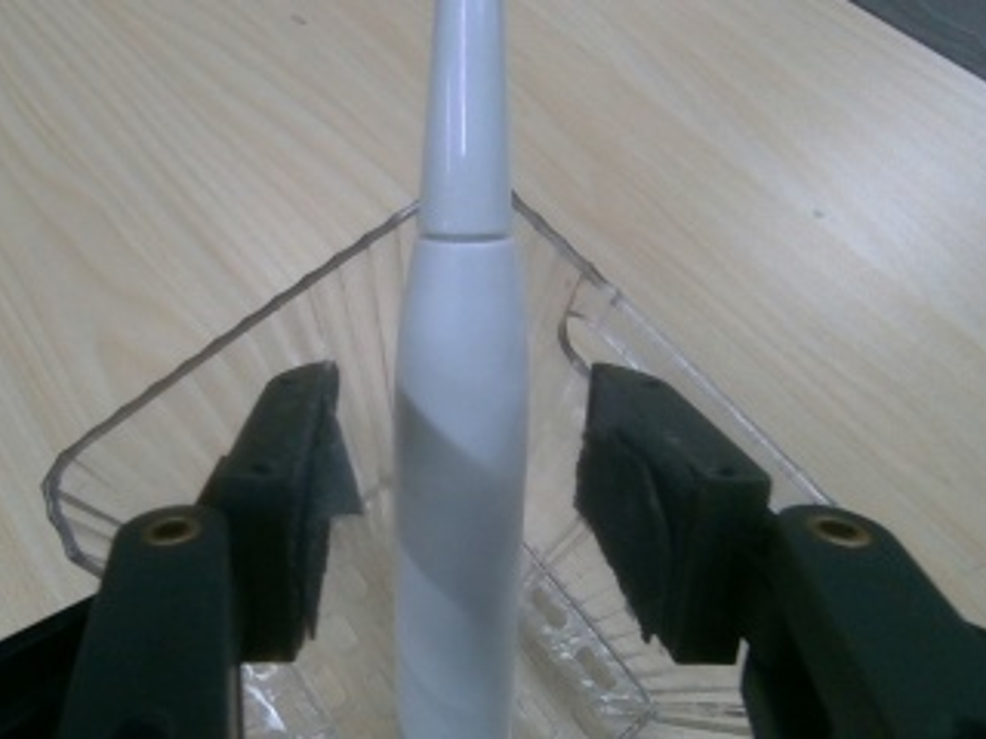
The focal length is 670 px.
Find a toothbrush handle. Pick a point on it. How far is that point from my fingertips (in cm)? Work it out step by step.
Where the fingertips would meet: pixel (452, 408), depth ≈ 11.2 cm
Toothbrush handle: pixel (457, 463), depth ≈ 9.1 cm
Ahead = object depth - fingertip depth = 9.1 - 11.2 = -2.1 cm
Right of the fingertips ≈ -0.1 cm
Down from the fingertips ≈ 0.6 cm
Total distance = √(ahead² + right² + down²) = √((-2.1)² + (-0.1)² + 0.6²) = 2.2 cm
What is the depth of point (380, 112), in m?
0.28
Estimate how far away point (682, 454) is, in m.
0.07
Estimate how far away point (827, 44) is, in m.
0.29
